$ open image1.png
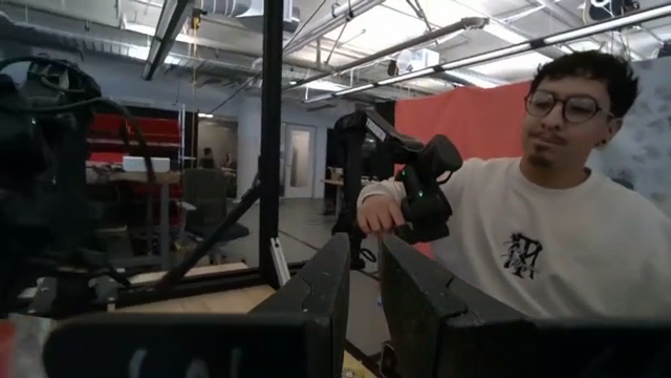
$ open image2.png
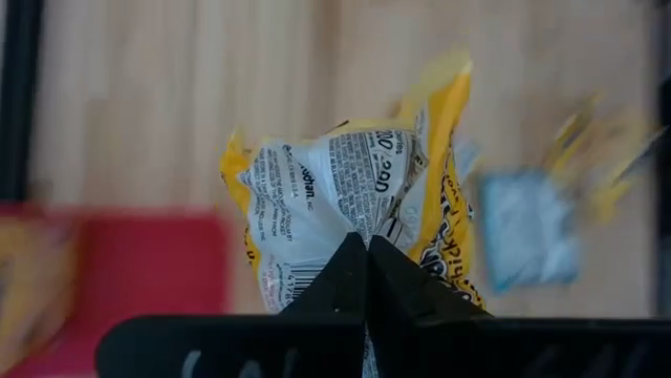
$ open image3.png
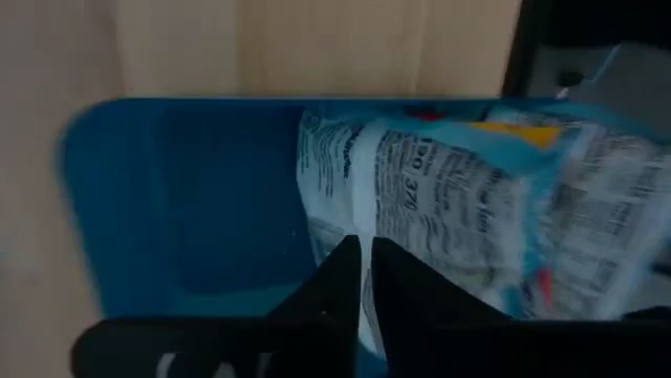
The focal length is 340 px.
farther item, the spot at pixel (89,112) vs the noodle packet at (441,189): the spot at pixel (89,112)
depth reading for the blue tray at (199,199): 0.17 m
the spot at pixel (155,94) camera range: 0.15 m
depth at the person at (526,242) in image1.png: 0.60 m
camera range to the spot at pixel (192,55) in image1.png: 4.71 m
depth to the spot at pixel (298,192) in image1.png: 5.26 m
